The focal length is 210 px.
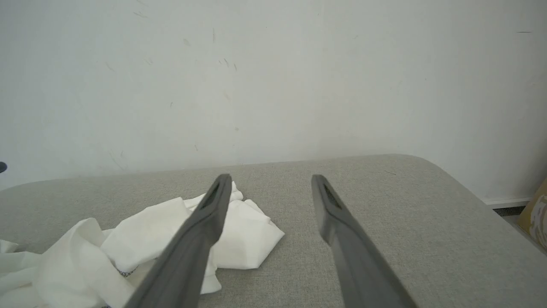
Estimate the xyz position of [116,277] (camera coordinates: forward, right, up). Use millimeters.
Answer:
(191, -144, -115)

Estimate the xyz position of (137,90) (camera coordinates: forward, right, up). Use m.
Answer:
(0.514, -0.329, 0.155)

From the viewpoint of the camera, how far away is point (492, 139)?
56.8 cm

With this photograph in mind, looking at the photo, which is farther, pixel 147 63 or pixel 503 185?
pixel 503 185

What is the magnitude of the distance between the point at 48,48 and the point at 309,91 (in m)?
0.621

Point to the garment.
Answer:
(171, 231)

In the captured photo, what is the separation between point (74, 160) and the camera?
0.625m

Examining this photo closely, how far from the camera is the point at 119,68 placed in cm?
48.7

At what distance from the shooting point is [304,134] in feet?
1.856

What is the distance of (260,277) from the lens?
0.767 ft

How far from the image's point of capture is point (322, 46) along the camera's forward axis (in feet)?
1.498

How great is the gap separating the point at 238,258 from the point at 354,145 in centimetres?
45.1

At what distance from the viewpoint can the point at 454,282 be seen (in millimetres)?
208

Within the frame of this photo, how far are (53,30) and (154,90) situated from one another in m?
0.246

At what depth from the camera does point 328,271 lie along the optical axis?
0.232 metres

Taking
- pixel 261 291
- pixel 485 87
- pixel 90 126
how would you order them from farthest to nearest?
pixel 90 126 → pixel 485 87 → pixel 261 291

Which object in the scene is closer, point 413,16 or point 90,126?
point 413,16

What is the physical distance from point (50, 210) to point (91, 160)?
287 millimetres
